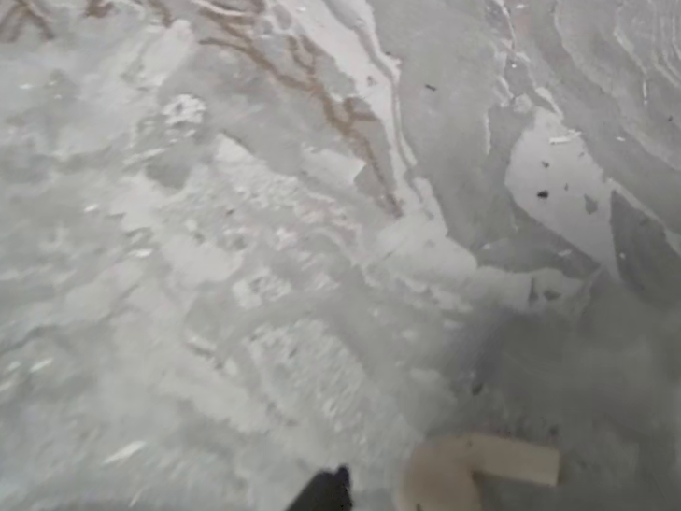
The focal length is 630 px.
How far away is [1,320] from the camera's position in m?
0.162

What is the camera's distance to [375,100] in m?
0.146

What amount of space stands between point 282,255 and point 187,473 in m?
0.043

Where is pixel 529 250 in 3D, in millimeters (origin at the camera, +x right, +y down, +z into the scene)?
(40, -1, 131)

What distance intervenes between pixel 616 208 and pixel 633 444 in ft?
0.147

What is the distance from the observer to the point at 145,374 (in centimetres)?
15.1

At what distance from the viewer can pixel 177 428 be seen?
5.81 inches

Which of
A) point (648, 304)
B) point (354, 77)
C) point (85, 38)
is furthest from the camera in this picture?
point (85, 38)

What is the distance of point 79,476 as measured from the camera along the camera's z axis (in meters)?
0.152

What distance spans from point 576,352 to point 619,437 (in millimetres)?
17

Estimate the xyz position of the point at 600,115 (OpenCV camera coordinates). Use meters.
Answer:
(0.057, -0.029, 0.130)

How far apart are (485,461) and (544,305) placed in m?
0.030

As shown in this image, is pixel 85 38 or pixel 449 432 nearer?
pixel 449 432

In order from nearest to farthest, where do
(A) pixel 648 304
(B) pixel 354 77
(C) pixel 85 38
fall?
(A) pixel 648 304 < (B) pixel 354 77 < (C) pixel 85 38

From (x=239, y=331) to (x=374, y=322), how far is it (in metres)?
0.028

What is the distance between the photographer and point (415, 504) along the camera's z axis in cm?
13.1

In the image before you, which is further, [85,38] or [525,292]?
[85,38]

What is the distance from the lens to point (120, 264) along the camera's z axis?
157 mm

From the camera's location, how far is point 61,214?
163mm

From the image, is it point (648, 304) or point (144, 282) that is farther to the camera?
point (144, 282)

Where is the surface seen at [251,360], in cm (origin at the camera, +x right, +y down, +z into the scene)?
(-1.6, 1.9, 14.5)

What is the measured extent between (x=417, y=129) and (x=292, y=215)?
3.2 centimetres

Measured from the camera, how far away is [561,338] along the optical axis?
4.98 inches
